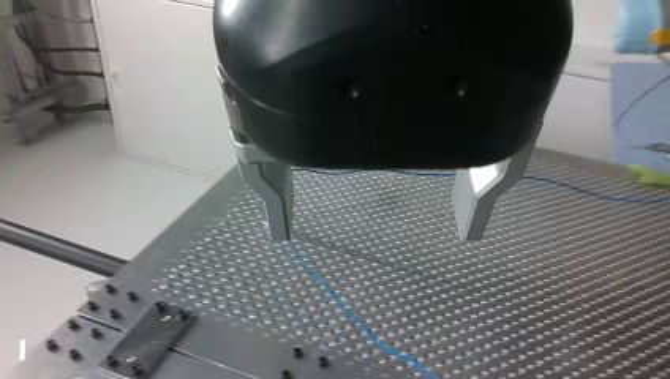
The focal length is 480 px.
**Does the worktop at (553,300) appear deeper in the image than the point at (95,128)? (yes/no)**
No

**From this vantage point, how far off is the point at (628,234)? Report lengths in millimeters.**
780 millimeters

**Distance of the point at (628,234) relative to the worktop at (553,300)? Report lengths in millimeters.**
246 millimeters

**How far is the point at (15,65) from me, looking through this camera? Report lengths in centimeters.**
199 centimeters

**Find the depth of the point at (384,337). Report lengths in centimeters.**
56 centimeters

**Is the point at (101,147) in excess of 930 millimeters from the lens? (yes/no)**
Yes

